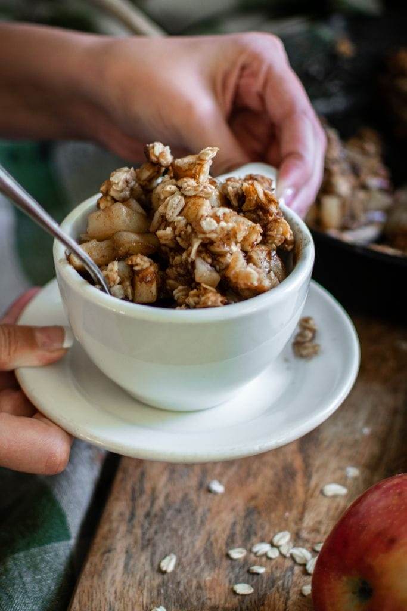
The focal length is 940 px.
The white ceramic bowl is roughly 10 centimetres across.
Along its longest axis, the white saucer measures 14 centimetres.
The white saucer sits 42 centimetres from the camera.
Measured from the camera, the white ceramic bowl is 38 centimetres away.
